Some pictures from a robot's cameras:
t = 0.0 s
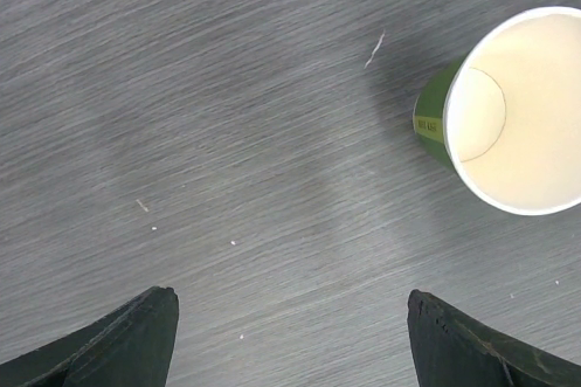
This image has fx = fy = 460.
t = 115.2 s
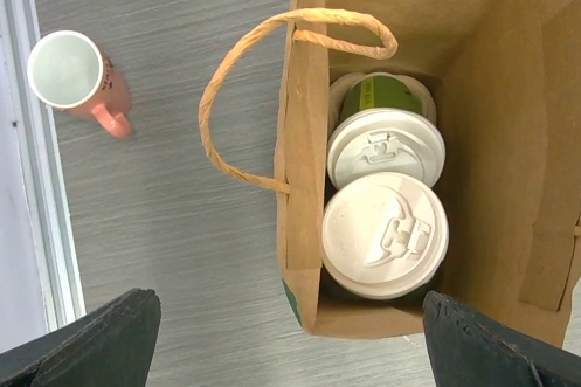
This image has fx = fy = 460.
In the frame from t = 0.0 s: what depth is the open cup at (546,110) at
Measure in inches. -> 10.2 inches.
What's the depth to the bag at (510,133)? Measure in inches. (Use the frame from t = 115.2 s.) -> 11.1 inches.
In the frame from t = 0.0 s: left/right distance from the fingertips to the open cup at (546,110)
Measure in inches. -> Right: 5.7 inches.
